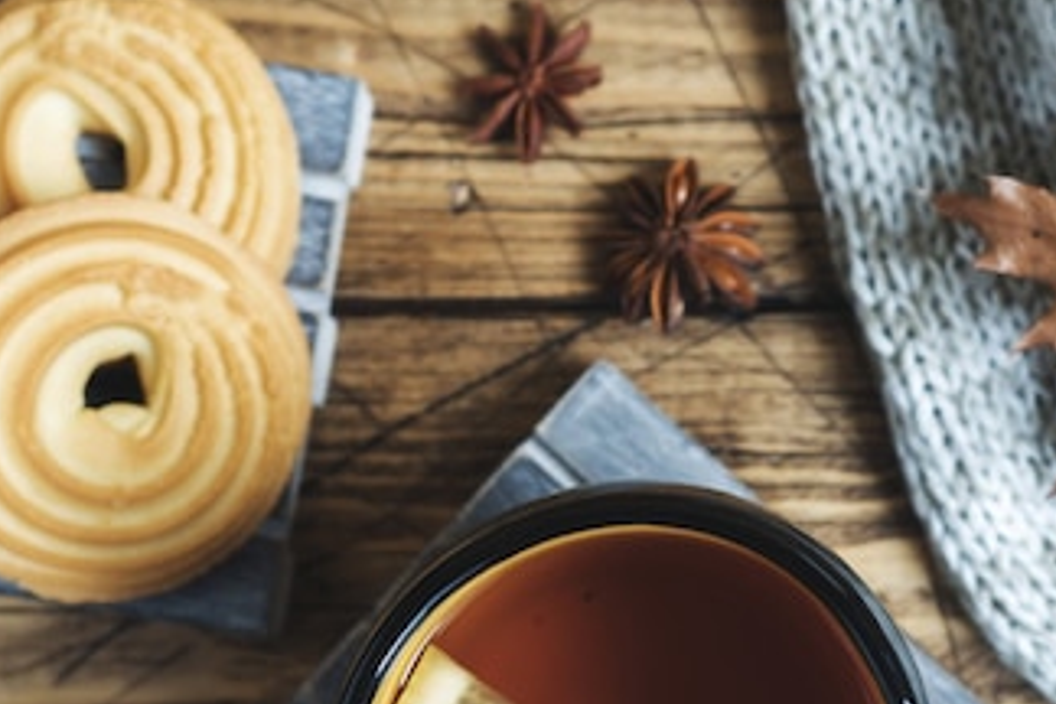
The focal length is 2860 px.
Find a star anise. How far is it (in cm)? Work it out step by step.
Position in the image: (682, 249)
Edges: (669, 330), (692, 161)
Apparent size = √((692 − 669)² + (330 − 161)²) = 171 px
Actual size ≈ 2.8 cm
Depth = focal length × actual size / apparent size = 2860 × 2.8 / 171 = 46.8 cm
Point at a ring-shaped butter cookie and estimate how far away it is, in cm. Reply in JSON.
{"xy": [99, 399], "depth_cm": 46.1}
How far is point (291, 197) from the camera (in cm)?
45.4
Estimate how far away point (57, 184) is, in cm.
45.1
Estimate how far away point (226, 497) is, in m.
0.445
